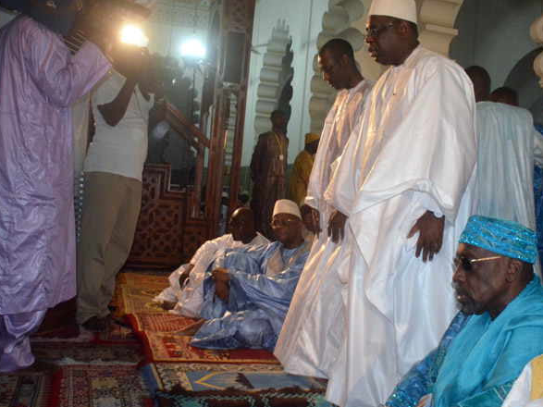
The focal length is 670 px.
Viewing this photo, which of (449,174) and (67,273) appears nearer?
(449,174)

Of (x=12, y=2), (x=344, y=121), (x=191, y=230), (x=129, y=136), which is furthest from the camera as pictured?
(x=191, y=230)

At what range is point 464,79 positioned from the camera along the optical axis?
308cm

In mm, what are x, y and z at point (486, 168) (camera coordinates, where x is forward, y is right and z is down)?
(3869, 1257, -204)

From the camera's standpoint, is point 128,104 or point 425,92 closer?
point 425,92

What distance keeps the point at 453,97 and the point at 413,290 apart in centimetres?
89

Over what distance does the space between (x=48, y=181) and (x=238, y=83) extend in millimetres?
5151

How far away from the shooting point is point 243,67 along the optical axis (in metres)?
8.22

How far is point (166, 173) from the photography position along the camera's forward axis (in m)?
7.79

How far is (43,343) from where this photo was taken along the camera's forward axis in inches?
159

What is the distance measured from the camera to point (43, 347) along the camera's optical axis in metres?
3.96

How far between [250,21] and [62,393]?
599 centimetres

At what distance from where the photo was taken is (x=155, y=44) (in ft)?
51.8

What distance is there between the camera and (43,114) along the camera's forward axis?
345 centimetres

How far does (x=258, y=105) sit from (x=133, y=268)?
6.21 metres

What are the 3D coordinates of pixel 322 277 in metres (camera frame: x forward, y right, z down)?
(3.68, 0.28, 0.41)

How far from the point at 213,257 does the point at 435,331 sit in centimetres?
306

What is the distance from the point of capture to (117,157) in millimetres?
4669

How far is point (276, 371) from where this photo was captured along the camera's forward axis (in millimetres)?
3761

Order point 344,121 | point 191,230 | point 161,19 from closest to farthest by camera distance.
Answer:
1. point 344,121
2. point 191,230
3. point 161,19

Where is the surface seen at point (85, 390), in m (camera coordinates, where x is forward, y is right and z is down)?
(3.18, -0.87, 0.88)

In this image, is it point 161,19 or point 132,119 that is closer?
point 132,119

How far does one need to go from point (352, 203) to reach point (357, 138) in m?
0.36
